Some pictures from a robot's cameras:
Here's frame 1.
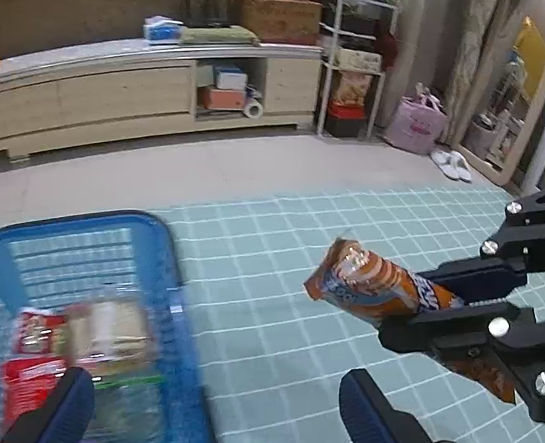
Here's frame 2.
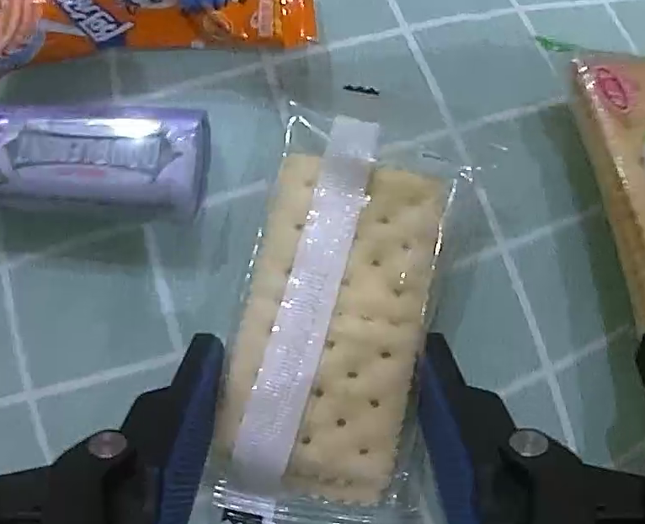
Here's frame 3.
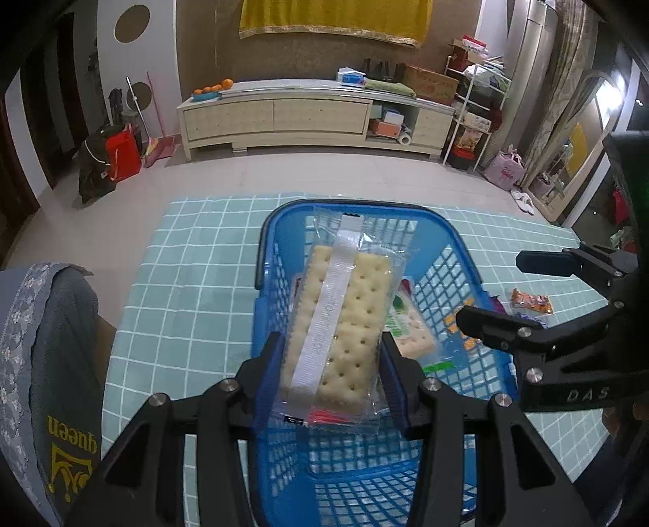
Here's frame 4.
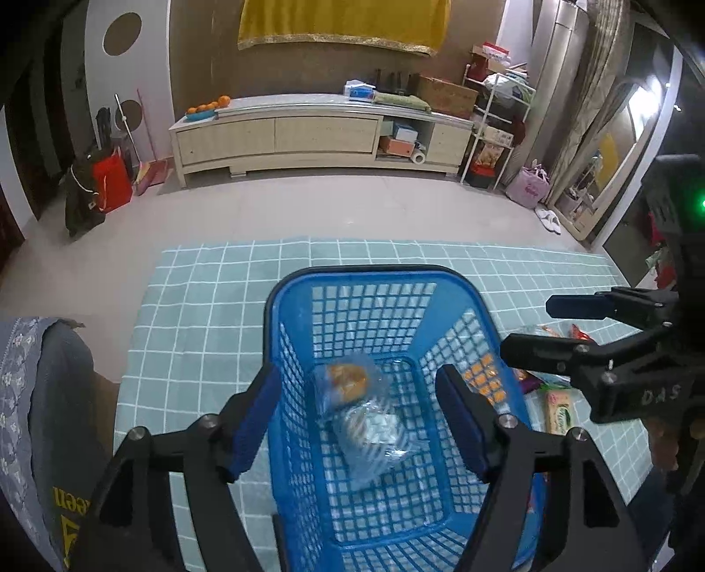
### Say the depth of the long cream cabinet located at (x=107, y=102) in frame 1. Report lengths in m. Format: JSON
{"value_m": 1.41}

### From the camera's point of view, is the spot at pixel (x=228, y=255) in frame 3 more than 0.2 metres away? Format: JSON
{"value": true}

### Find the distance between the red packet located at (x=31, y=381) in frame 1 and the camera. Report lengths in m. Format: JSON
{"value_m": 0.25}

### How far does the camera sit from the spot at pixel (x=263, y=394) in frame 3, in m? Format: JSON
{"value_m": 0.08}

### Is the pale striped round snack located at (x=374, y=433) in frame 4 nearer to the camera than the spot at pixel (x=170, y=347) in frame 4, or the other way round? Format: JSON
{"value": "pale striped round snack located at (x=374, y=433) in frame 4"}

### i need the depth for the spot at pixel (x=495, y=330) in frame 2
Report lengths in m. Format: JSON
{"value_m": 0.14}

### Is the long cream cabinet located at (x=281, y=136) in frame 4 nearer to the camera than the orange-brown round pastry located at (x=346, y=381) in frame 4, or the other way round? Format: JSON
{"value": "orange-brown round pastry"}

